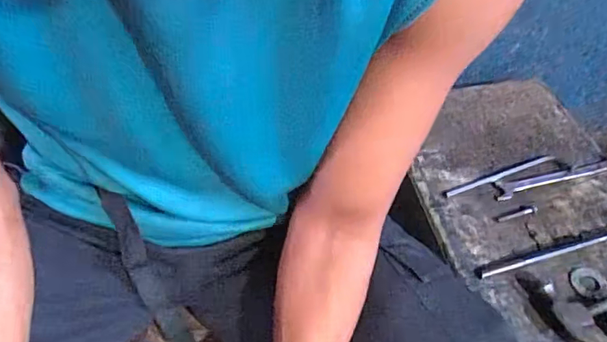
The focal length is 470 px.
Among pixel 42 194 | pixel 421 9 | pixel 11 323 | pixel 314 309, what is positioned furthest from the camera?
pixel 42 194

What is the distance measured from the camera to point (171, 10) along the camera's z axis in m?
0.250

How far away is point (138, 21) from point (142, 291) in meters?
0.286

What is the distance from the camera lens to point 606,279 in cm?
58.1

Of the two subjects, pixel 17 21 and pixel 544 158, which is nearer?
pixel 17 21

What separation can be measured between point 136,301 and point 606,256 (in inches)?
22.96

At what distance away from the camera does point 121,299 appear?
47.7 cm

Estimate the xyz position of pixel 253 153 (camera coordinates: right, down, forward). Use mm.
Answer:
(-38, -13, 351)

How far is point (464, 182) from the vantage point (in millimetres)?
692

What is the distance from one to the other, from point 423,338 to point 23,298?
321 mm

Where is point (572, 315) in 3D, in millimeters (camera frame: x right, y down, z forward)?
(308, 164, 527)

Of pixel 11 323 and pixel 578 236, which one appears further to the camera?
pixel 578 236

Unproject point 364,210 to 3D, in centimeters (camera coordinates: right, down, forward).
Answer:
(4.9, 3.2, 37.6)

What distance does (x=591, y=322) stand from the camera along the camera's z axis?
522 mm

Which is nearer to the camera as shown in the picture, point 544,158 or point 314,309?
point 314,309

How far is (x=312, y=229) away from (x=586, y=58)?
84.3 centimetres

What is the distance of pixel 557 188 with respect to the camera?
689mm

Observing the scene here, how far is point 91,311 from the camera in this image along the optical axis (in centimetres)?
47.1

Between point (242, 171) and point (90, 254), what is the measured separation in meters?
0.215

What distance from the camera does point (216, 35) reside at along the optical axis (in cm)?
26.0

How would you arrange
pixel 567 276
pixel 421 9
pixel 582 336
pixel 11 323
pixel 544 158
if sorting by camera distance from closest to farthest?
pixel 421 9, pixel 11 323, pixel 582 336, pixel 567 276, pixel 544 158

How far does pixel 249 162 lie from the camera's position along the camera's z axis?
1.190 ft

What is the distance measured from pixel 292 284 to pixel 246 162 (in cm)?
11.9
